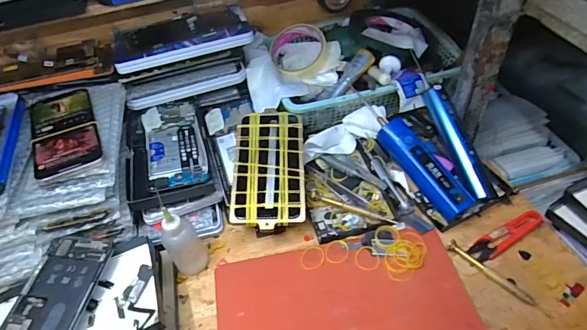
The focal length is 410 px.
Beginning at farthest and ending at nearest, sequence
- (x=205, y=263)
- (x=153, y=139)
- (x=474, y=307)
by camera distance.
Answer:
1. (x=153, y=139)
2. (x=205, y=263)
3. (x=474, y=307)

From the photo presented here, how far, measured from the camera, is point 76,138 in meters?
0.440

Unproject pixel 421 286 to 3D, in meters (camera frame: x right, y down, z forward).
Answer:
(0.130, 0.124, 0.437)

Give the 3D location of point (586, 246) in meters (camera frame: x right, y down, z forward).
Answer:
(0.305, 0.085, 0.454)

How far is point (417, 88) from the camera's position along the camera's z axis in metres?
0.543

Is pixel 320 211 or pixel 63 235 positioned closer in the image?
pixel 63 235

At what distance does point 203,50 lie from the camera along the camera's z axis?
1.726ft

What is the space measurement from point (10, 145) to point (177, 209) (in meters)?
0.190

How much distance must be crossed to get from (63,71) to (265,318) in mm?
403

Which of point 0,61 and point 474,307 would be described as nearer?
point 474,307

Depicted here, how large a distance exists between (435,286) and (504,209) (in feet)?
0.441

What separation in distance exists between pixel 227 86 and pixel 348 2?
22.5cm

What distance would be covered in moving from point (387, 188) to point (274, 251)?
15.6 cm

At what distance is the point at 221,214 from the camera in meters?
0.507

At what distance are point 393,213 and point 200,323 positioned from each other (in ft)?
0.821

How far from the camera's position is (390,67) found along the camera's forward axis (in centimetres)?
58.8

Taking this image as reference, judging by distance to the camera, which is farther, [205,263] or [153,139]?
[153,139]

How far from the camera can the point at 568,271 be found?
17.34 inches

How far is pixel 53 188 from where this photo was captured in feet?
1.361

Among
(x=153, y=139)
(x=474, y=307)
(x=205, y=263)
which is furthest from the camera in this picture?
(x=153, y=139)

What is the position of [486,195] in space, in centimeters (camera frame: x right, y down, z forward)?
(21.8, 3.4, 48.2)

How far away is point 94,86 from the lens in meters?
0.523

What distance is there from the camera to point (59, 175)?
1.354 ft
